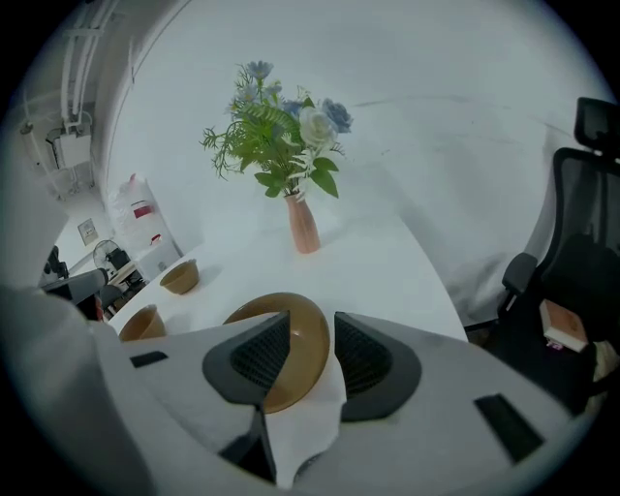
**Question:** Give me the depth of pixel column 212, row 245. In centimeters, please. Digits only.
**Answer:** 58.4

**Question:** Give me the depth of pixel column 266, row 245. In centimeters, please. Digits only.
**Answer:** 42.5

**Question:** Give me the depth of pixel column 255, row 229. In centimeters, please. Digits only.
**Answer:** 55.9

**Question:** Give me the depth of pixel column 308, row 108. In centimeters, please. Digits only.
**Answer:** 11.1

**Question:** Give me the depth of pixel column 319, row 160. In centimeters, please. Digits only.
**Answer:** 17.4

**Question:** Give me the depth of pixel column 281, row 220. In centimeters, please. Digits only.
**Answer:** 50.5

